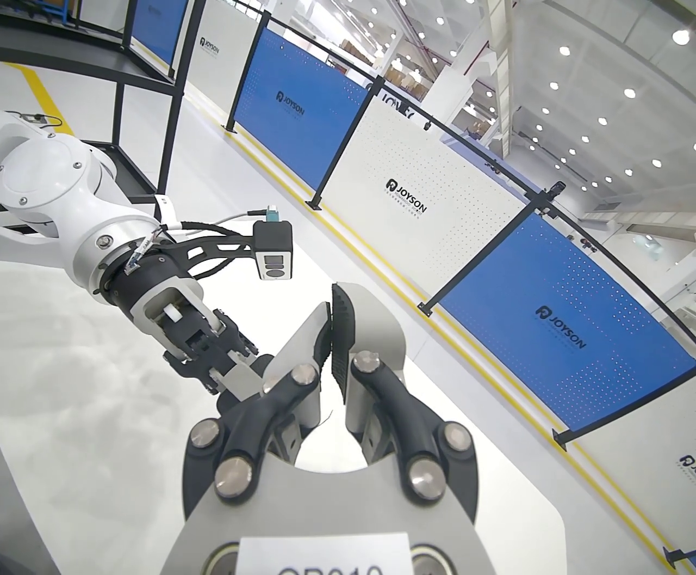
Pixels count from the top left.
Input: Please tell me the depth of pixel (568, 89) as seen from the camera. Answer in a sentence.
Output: In camera coordinates, pixel (568, 89) has a depth of 406.2 centimeters.
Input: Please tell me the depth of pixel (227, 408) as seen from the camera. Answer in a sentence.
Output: In camera coordinates, pixel (227, 408) has a depth of 19.2 centimeters.
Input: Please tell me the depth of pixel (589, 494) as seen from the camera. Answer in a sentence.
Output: In camera coordinates, pixel (589, 494) has a depth of 170.7 centimeters.
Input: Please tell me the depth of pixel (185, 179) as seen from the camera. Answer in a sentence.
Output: In camera coordinates, pixel (185, 179) has a depth of 140.8 centimeters.
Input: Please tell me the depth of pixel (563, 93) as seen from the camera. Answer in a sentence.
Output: In camera coordinates, pixel (563, 93) has a depth of 420.9 centimeters.
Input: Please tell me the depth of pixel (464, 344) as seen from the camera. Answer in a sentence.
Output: In camera coordinates, pixel (464, 344) has a depth of 184.3 centimeters.
